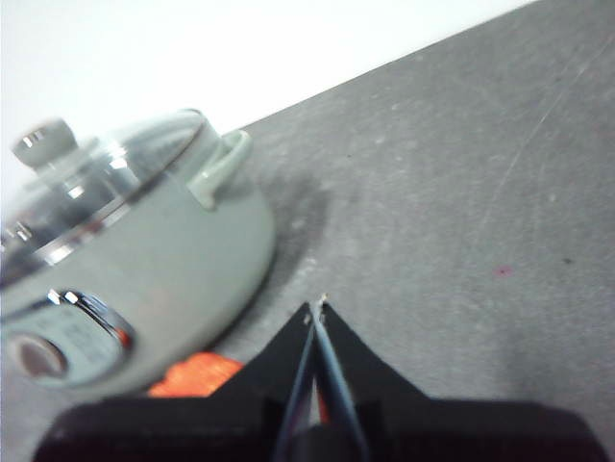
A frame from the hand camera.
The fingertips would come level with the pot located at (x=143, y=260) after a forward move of 0.147 meters.
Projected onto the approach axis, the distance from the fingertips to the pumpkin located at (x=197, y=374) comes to 0.092 meters.
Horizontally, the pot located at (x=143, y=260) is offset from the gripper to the left.
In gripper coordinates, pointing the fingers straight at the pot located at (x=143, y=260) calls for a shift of 0.113 meters left and 0.051 meters down.
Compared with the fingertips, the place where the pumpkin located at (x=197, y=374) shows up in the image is lower.
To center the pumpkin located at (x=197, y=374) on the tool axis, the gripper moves 0.069 meters left and 0.100 meters down.
